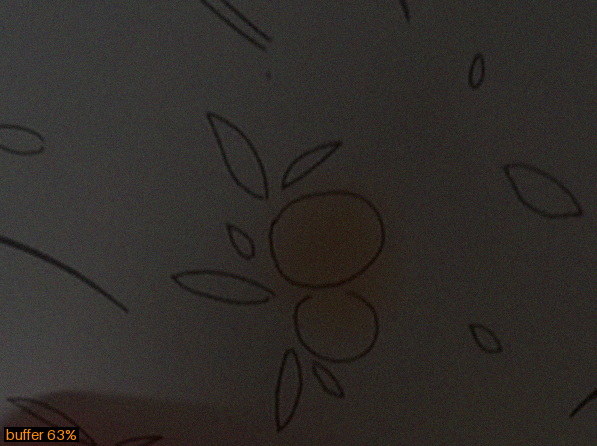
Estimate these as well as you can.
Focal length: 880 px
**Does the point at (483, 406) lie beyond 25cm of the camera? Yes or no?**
No

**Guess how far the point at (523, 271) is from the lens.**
9.9cm

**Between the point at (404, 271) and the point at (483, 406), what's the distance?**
1.9cm

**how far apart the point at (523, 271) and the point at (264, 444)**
3.6cm

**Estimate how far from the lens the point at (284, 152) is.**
9.7cm

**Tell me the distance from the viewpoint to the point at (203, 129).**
9.7cm

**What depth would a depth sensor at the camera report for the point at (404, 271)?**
9.9cm

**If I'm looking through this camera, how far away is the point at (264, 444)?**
10.3cm

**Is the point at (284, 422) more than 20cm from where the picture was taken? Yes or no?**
No

